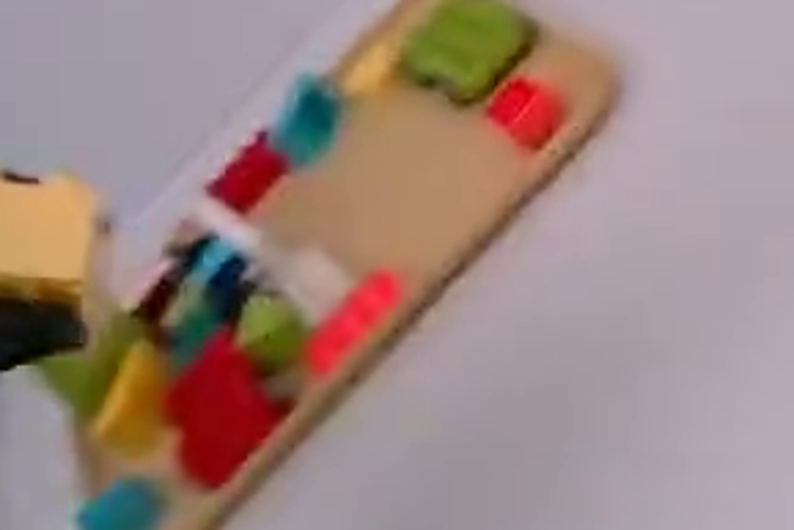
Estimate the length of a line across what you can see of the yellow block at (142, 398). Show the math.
True size ~ 5.7 cm
Opposite edges: (115, 451), (164, 358)
Size in pixels = sqrt((164 - 115)**2 + (451 - 358)**2) = 105 px
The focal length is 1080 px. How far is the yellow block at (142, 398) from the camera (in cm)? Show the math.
Distance from the camera = focal length * true size / size in pixels = 1080 * 5.7 / 105 = 58.6 cm
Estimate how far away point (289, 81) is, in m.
0.831
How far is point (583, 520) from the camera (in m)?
0.411
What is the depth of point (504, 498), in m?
0.440
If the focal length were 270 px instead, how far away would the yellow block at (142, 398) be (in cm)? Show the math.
Distance from the camera = focal length * true size / size in pixels = 270 * 5.7 / 105 = 14.7 cm
